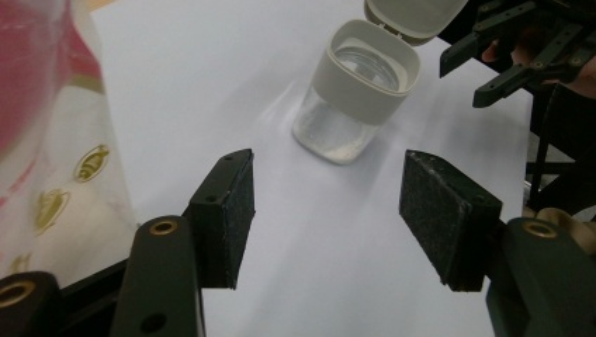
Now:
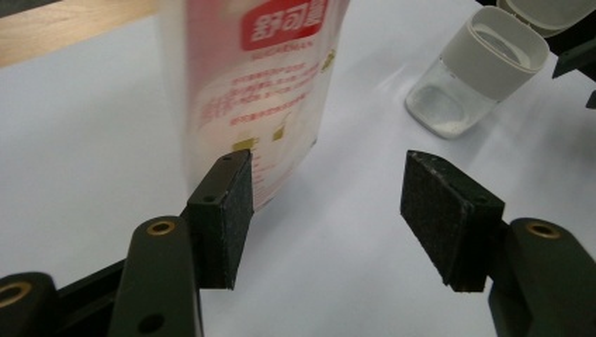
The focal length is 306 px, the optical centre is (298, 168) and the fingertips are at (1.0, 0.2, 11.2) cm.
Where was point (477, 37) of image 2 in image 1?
[341, 63]
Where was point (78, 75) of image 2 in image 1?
out of view
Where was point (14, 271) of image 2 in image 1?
out of view
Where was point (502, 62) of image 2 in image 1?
[370, 88]
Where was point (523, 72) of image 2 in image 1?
[393, 96]
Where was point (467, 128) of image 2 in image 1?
[360, 152]
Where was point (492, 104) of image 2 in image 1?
[376, 128]
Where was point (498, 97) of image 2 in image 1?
[378, 122]
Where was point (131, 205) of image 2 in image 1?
out of view
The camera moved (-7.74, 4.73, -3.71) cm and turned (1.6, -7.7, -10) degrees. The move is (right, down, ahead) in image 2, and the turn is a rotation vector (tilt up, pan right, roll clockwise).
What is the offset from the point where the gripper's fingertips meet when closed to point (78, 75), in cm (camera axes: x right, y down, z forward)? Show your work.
In image 1: out of view, so can't triangulate
Estimated depth ≈ 25.7 cm
Right of the camera ≈ -18.7 cm
Down from the camera ≈ -8.0 cm
Offset = (right, down, depth) - fingertips = (-18.7, -8.0, 25.7) - (1.0, 0.2, 11.2) = (-19.7, -8.2, 14.5) cm
Between the fingers? no
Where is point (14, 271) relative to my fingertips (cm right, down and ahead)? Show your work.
In image 1: out of view, so can't triangulate
Estimated depth ≈ 18.3 cm
Right of the camera = (x - centre x) * depth / focal length = (14 - 298) * 18.3 / 306 = -17.0 cm
Down from the camera = (y - centre y) * depth / focal length = (271 - 168) * 18.3 / 306 = 6.2 cm
Offset = (right, down, depth) - fingertips = (-17.0, 6.2, 18.3) - (1.0, 0.2, 11.2) = (-18.0, 6.0, 7.1) cm
Between the fingers? no
